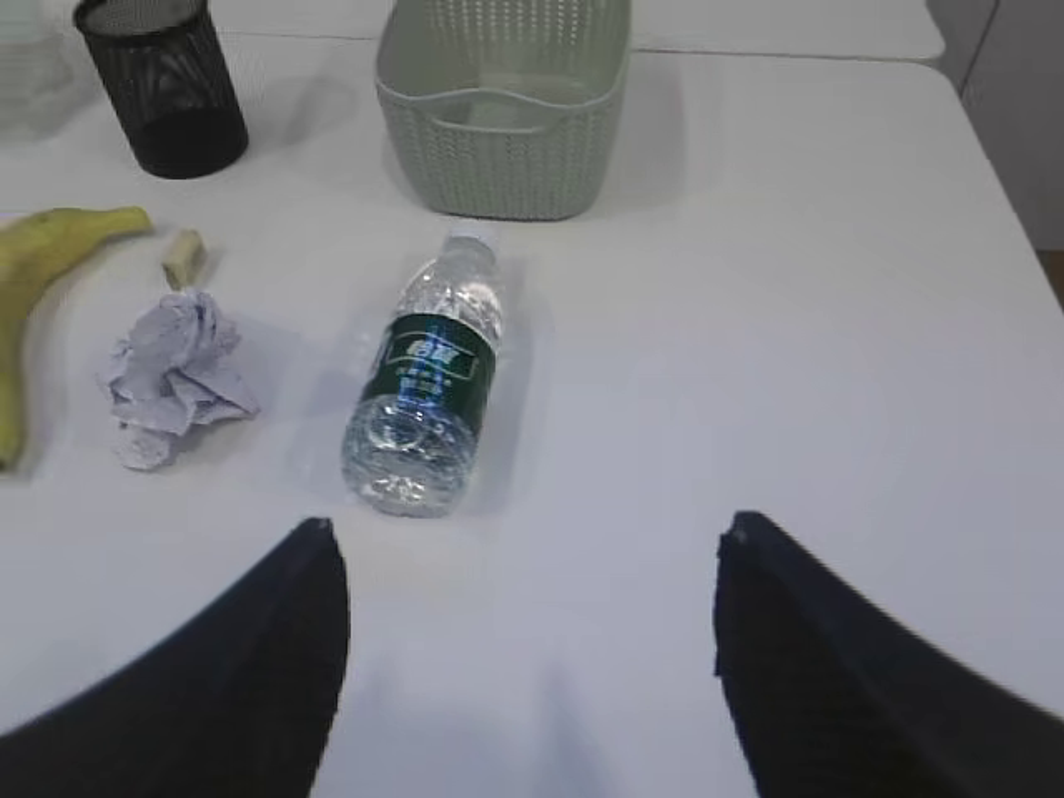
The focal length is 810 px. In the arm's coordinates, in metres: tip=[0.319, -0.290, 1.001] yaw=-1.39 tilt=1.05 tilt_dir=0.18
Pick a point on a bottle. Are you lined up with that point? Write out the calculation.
Bottle: pixel (429, 381)
Going straight down, the gripper lands at: (515, 797)
Error right in the picture ≈ -0.040 m
Error up in the picture ≈ 0.166 m
Picture right, in the arm's axes = (cos(yaw), sin(yaw)) = (cos(-1.39), sin(-1.39)) = (0.180, -0.984)
Picture up, in the arm's axes = (-sin(yaw), cos(yaw)) = (0.984, 0.180)
Move = error right × picture right + error up × picture up = -0.040 × (0.180, -0.984) + 0.166 × (0.984, 0.180) = (0.156, 0.069) m
New position = tip + move = (0.319, -0.290) + (0.156, 0.069) = (0.475, -0.221) m
Distance to move = √(0.156² + 0.069²) = 0.171 m
Lined up (within 0.02 m)? 0.171 ≥ 0.02, so no
